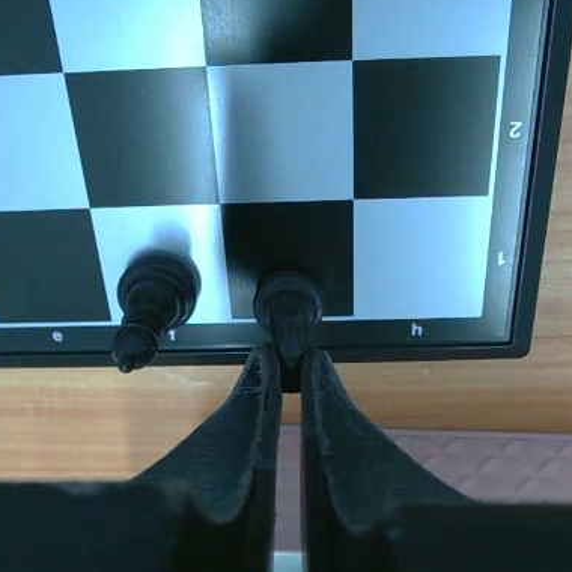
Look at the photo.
**Which side of centre would the black pawn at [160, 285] appear on in a copy of this photo wrongly mirrored left-to-right once, right or left?
a) left b) right**
b

**To tow the black pawn closer to the centre of the photo, which side of it should the rope be tied to, left or right?
a) left b) right**
b

**To look directly at the board at [12, 98], should a person sharing the camera's viewpoint turn left or right?
a) left b) right**
a

